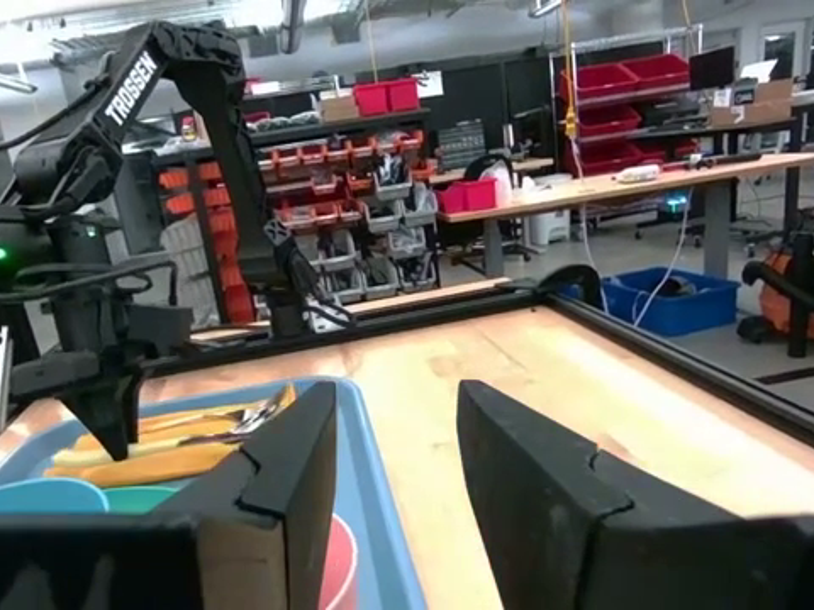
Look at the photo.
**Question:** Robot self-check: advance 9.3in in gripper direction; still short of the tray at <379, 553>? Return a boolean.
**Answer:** false

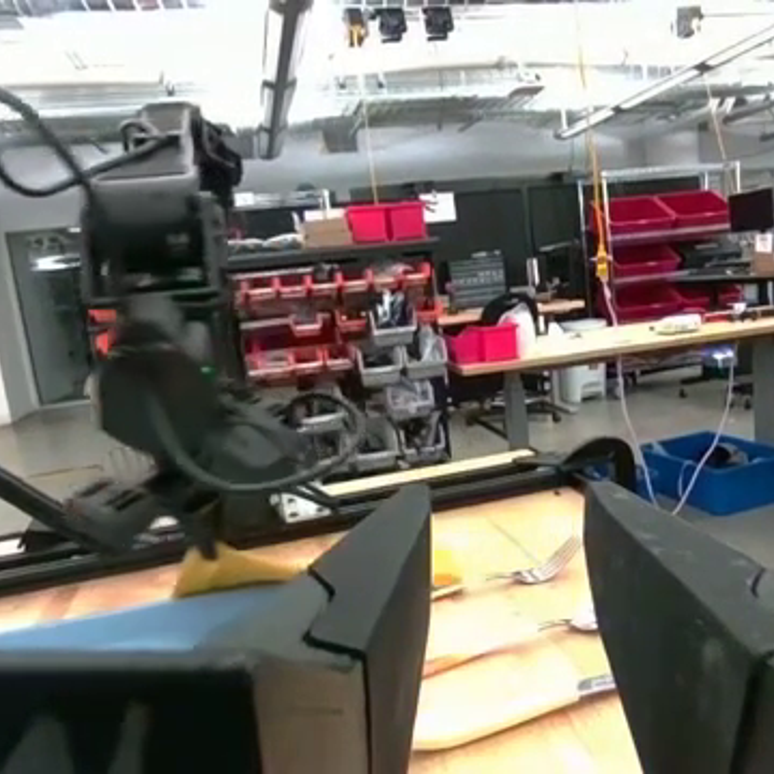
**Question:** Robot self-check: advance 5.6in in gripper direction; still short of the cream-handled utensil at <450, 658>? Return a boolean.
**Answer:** true

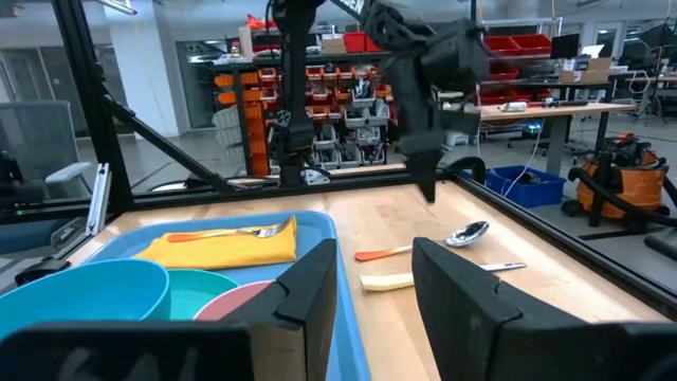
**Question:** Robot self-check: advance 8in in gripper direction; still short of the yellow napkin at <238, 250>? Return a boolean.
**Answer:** true

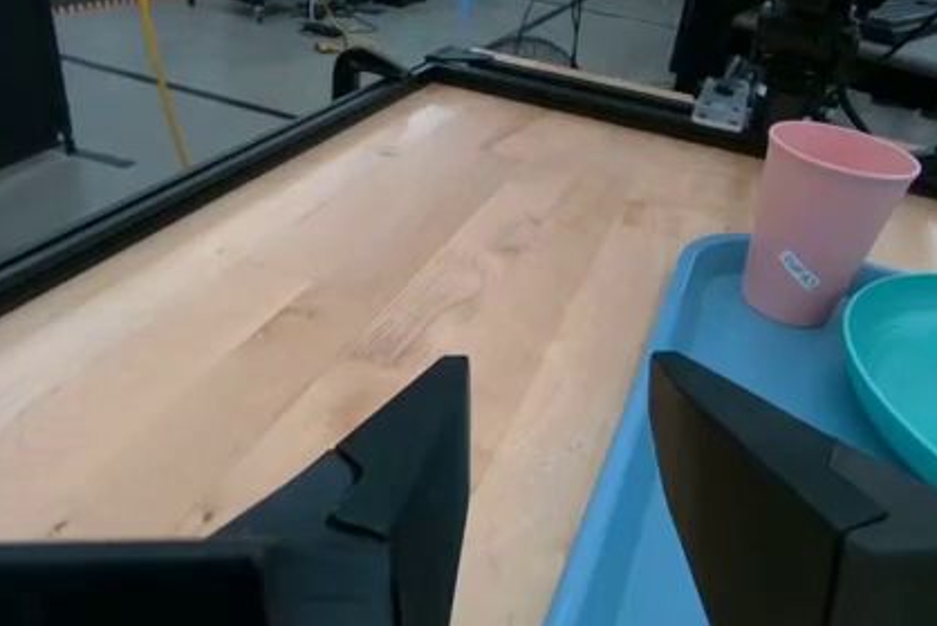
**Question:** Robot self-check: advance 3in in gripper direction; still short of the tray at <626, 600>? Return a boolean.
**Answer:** true

